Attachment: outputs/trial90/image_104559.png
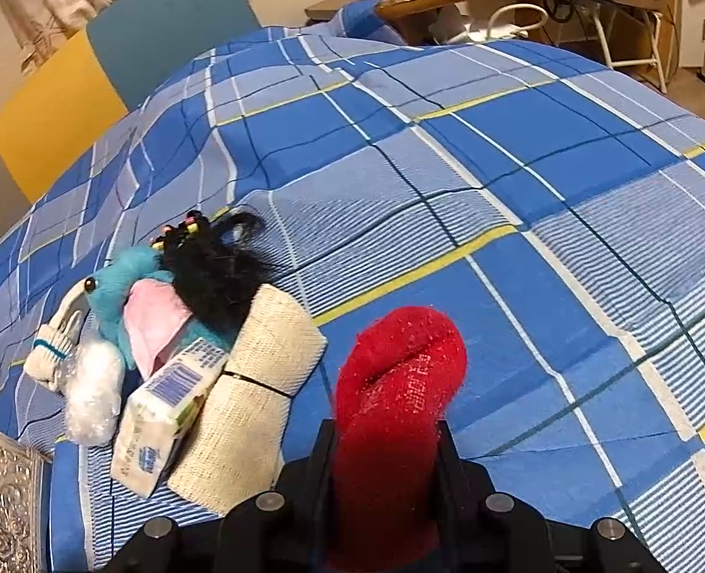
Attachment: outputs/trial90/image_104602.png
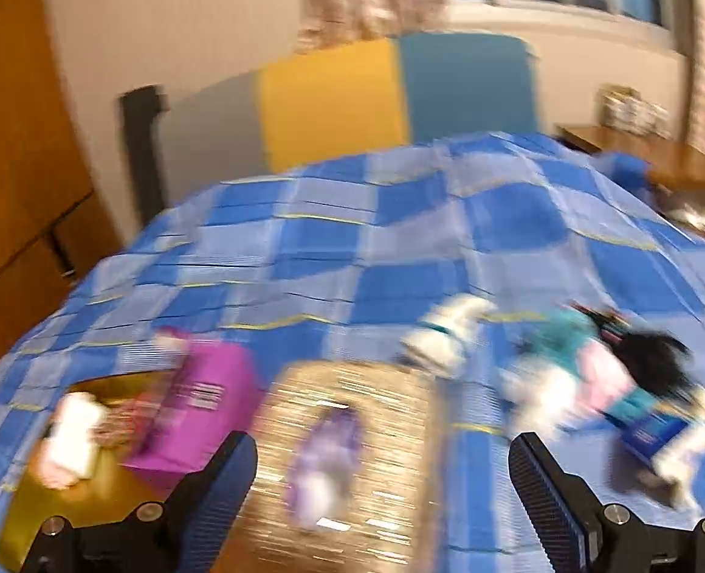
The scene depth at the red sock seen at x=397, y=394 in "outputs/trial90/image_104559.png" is 10.2 centimetres.
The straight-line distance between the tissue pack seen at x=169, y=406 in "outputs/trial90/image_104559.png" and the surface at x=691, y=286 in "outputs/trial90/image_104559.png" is 25.5 centimetres.
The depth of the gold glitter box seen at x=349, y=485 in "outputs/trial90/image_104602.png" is 16.6 centimetres.
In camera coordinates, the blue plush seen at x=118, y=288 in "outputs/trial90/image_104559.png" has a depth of 22.5 centimetres.
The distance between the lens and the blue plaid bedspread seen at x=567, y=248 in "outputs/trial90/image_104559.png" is 18.3 centimetres.
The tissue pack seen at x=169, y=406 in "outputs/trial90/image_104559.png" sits 12.2 centimetres from the camera.
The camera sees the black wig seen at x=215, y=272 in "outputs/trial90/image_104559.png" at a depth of 20.3 centimetres.
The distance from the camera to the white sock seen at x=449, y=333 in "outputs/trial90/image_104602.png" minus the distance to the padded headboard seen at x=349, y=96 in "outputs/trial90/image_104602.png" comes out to -56.4 centimetres.
